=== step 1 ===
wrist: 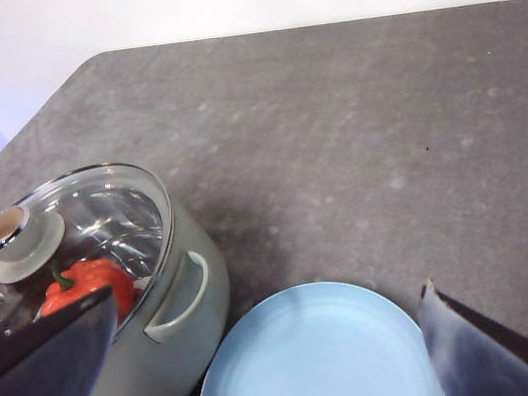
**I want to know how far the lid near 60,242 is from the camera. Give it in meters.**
About 0.353 metres

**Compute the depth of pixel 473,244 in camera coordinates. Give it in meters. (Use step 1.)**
About 0.417 metres

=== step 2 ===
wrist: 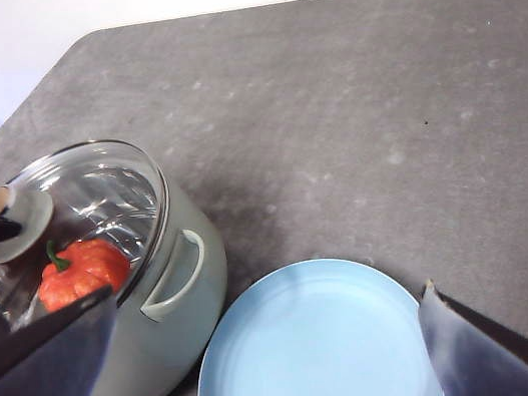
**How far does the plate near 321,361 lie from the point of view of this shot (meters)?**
About 0.380 metres

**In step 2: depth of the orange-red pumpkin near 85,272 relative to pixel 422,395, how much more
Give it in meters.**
About 0.069 metres

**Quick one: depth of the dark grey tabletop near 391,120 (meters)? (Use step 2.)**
About 0.523 metres

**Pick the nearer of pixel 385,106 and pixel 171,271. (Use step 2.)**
Pixel 171,271

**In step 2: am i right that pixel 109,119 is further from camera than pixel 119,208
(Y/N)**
Y

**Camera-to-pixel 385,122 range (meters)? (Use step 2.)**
About 0.525 metres

